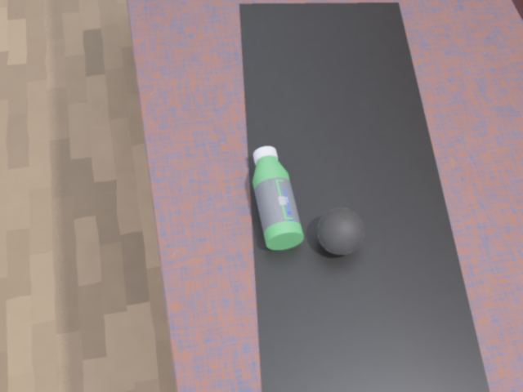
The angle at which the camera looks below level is 60 degrees.
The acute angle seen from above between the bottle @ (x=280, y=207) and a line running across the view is 79 degrees.
